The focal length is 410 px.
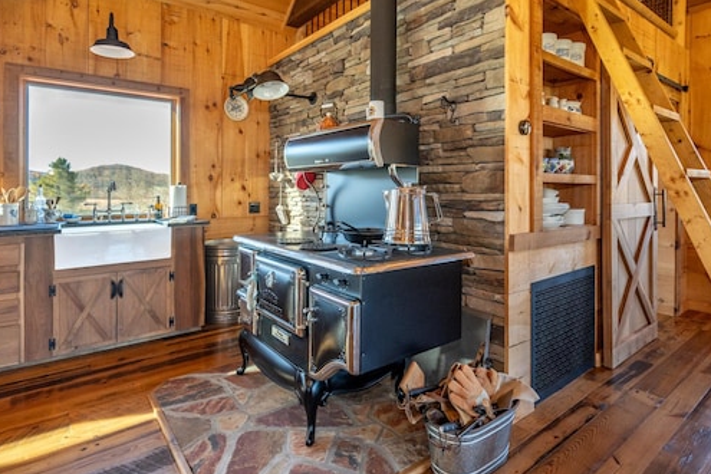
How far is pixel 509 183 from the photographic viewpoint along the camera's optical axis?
223 cm

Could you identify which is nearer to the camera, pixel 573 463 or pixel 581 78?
pixel 573 463

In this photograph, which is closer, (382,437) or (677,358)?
(382,437)

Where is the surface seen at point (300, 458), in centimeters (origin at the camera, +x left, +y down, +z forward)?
(26, 103, 191)

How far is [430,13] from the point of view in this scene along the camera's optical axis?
2568 mm

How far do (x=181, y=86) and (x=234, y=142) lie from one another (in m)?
0.71

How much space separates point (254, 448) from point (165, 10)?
3722 millimetres

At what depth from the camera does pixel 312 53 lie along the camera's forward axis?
3729mm

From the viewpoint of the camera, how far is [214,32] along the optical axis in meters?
3.94

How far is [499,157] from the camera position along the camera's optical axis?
7.34 ft

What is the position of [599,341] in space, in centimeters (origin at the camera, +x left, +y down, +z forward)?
(-169, 73, 303)

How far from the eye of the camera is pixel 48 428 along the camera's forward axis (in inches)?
81.3

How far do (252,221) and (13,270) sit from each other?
2113mm

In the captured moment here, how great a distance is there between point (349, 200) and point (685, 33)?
3.82m

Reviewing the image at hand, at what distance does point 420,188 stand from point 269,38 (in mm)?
3079

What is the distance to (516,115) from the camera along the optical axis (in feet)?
7.42

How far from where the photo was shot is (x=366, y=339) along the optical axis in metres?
1.84

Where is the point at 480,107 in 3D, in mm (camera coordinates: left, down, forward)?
(-672, -709, 2315)

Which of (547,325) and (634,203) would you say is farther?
(634,203)

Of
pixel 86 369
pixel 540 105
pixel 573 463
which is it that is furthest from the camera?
pixel 86 369

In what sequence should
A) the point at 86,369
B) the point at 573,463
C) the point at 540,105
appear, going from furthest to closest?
the point at 86,369 > the point at 540,105 > the point at 573,463

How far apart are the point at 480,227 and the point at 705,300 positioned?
3.51 metres

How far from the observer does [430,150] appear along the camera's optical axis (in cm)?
261
